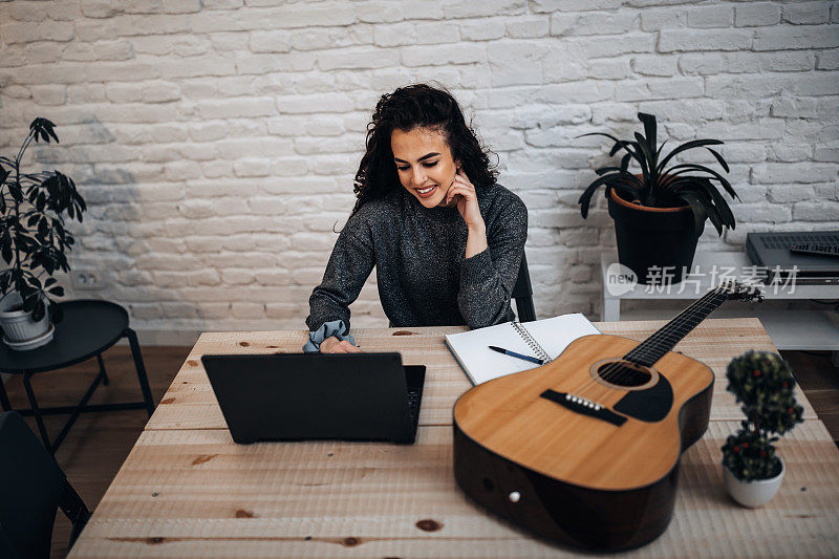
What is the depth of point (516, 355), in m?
1.311
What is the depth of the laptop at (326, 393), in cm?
107.4
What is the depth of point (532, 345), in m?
1.367
